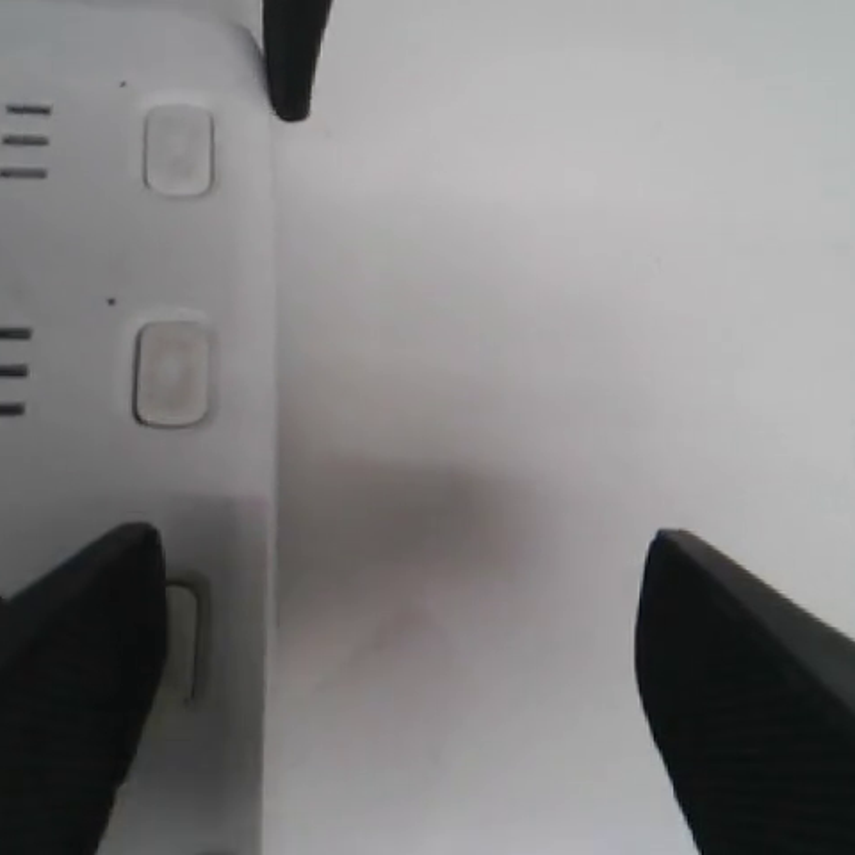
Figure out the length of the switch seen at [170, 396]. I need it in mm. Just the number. 17
